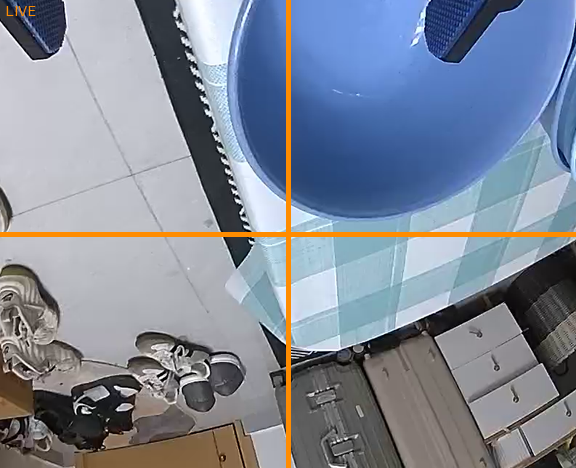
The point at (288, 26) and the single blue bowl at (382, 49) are 5.5 cm apart.
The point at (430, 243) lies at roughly 42.1 cm from the camera.
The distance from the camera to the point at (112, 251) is 91.8 cm.
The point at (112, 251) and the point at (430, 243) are 71.9 cm apart.
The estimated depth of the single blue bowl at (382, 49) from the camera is 22.0 cm.
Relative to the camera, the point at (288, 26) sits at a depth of 19.9 cm.
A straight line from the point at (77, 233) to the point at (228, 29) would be 77.1 cm long.
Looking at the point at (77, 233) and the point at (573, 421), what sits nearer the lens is the point at (77, 233).
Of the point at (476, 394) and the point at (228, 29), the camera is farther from the point at (476, 394).
